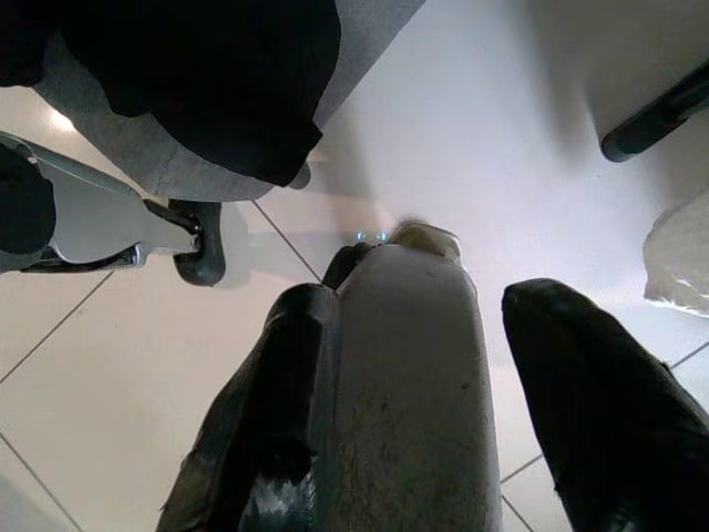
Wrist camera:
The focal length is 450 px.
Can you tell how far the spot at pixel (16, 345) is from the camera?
About 73.3 centimetres
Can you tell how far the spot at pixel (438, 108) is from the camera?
About 55.6 centimetres
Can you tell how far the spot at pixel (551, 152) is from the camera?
About 54.5 centimetres
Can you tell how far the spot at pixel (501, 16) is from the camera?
About 52.4 centimetres
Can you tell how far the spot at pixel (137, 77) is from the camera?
About 23.1 centimetres
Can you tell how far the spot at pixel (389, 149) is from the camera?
About 57.4 centimetres
